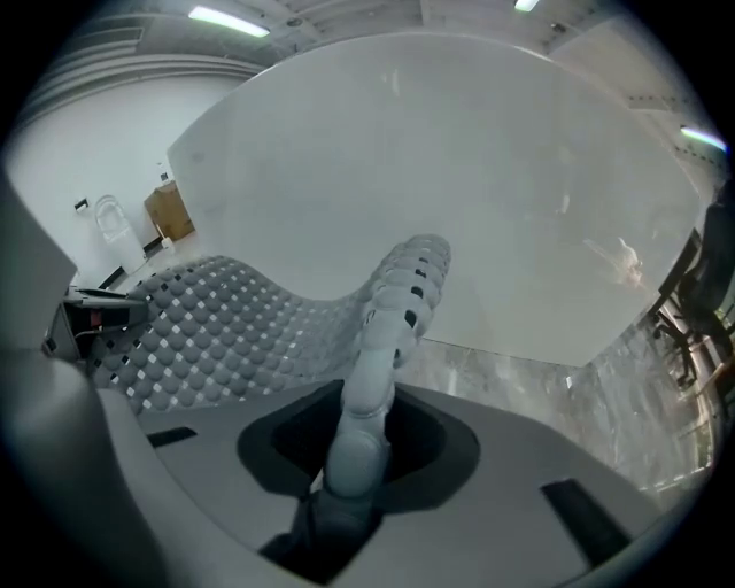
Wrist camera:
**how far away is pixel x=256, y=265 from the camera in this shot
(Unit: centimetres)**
approximately 46.0cm

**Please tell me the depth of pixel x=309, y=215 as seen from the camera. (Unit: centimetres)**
approximately 30.6cm

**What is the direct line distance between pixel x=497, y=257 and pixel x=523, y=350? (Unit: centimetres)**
approximately 28.4cm

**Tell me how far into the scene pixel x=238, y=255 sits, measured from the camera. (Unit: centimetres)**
approximately 46.0cm

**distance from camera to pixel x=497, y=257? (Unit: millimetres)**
approximately 255mm

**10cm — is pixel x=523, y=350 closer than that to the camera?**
no

